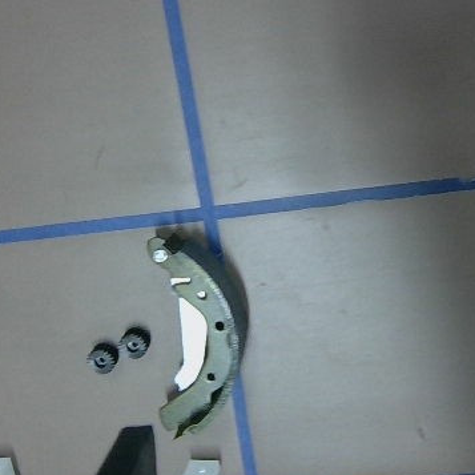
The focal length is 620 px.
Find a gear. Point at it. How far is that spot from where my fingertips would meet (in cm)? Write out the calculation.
Where the fingertips would meet: pixel (340, 436), depth ≈ 16.0 cm
Gear: pixel (104, 358), depth ≈ 47.5 cm
Forward = object depth − fingertip depth = 47.5 − 16.0 = 31.5 cm
Right of the fingertips ≈ -15.7 cm
Down from the fingertips ≈ 5.3 cm
Total distance = √(forward² + right² + down²) = √(31.5² + (-15.7)² + 5.3²) = 35.6 cm
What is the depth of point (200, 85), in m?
0.416
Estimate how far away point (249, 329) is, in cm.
46.6
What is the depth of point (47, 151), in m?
0.437
